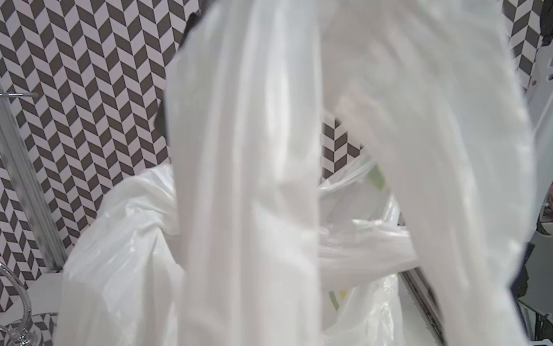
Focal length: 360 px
Point x=40, y=254 — depth? roughly 27.5 in
Point x=74, y=210 — depth? roughly 27.8 in
Point x=108, y=175 — depth? roughly 27.1 in
Point x=110, y=3 — depth? roughly 23.8 in
Point x=542, y=58 — depth? roughly 14.4 in
Point x=63, y=96 — depth? roughly 25.3 in
In this image, is point x=15, y=111 over 60 in away from the camera? Return a boolean. false
How far off is point x=15, y=111 from point x=108, y=175? roughly 7.3 in
